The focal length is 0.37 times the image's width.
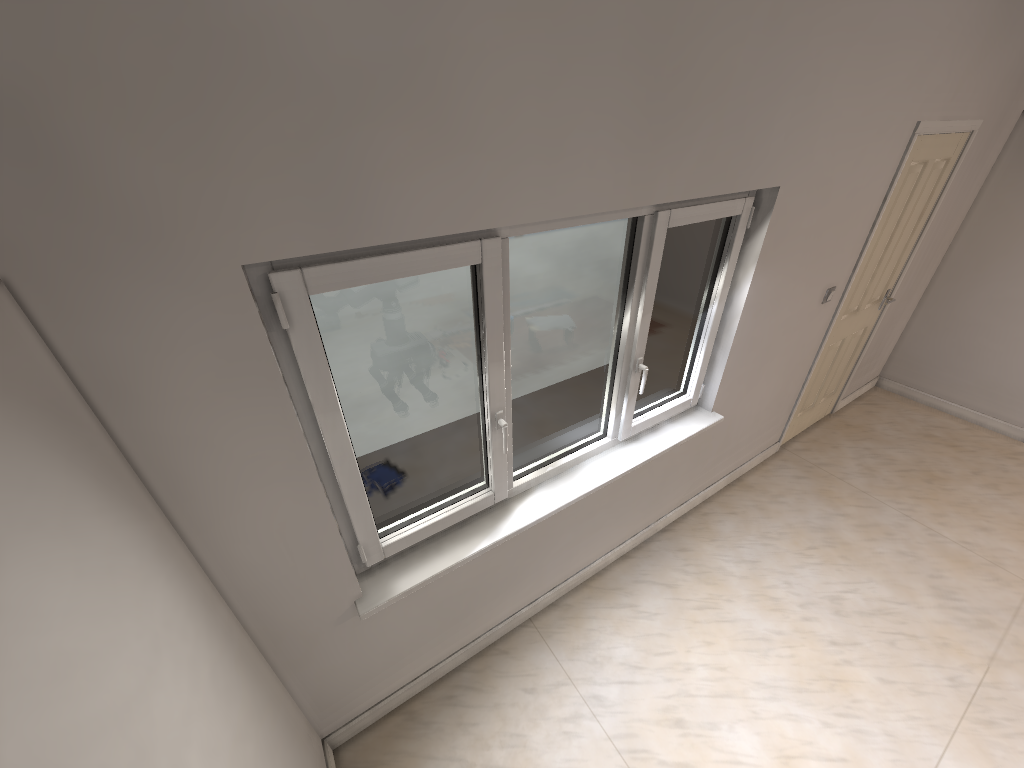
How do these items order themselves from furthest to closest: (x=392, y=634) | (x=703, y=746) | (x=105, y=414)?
(x=703, y=746) > (x=392, y=634) > (x=105, y=414)

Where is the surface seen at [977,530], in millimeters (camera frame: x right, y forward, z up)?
(2749, 2413, -865)

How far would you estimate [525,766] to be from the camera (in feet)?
5.096

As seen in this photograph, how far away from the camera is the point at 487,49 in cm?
80.9

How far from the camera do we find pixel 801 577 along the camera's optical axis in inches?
85.84

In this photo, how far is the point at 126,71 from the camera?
57.5cm

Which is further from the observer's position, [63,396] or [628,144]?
[628,144]

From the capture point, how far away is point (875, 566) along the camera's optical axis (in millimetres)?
2228

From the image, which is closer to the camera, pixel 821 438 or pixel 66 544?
pixel 66 544

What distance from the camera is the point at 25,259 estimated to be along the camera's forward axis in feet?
1.978

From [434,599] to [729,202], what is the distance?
6.106ft

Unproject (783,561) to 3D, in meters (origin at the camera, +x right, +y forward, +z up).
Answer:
(1.502, 2.261, -0.982)

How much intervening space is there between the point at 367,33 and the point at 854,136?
6.469ft

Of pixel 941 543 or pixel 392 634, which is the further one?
pixel 941 543

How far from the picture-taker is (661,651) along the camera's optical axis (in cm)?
188.5

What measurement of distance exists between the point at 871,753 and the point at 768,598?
614mm

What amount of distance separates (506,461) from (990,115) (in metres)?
3.465

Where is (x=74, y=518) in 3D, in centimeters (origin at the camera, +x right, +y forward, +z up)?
(-61.6, 57.5, -18.9)

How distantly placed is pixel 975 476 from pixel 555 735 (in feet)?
10.767

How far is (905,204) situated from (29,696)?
3.577m

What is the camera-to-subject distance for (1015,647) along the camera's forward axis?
1878 mm

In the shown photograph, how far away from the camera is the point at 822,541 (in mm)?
2365

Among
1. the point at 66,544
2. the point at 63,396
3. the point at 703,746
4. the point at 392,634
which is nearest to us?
the point at 66,544
